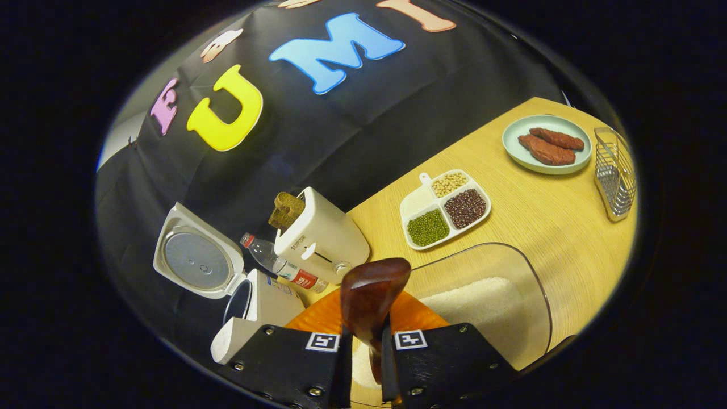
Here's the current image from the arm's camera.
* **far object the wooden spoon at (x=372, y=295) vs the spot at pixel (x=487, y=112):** The spot at pixel (x=487, y=112)
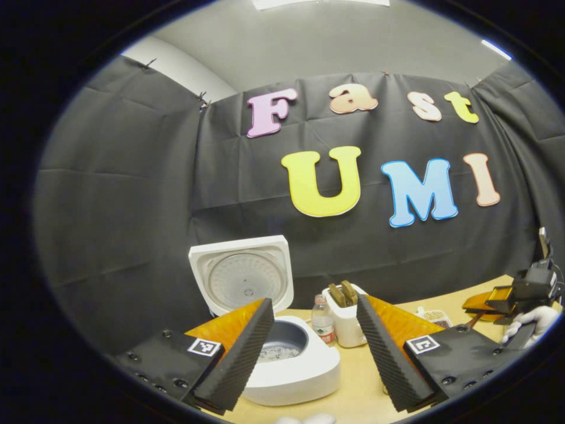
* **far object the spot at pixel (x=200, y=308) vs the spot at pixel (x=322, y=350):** The spot at pixel (x=200, y=308)
